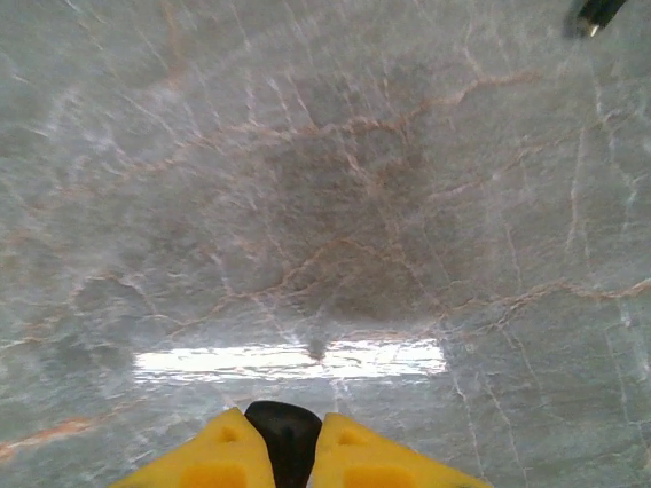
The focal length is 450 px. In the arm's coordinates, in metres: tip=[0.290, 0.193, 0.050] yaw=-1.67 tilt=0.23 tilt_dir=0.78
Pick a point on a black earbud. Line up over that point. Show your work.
Black earbud: at (290, 459)
Spot straight below the gripper: (319, 362)
Gap right in the image ≈ 0.000 m
Gap up in the image ≈ 0.001 m
Image right, in the arm's axes = (cos(yaw), sin(yaw)) = (cos(-1.67), sin(-1.67)) = (-0.099, -0.995)
Image up, in the arm's axes = (-sin(yaw), cos(yaw)) = (0.995, -0.099)
Move = gap right · image right + gap up · image up = 0.000 · (-0.099, -0.995) + 0.001 · (0.995, -0.099) = (0.001, 0.000) m
Goal = tip + move = (0.290, 0.193) + (0.001, 0.000) = (0.291, 0.193) m
Distance to move = √(0.001² + 0.000²) = 0.001 m
Already lined up (within 0.02 m)? 0.001 < 0.02, so yes
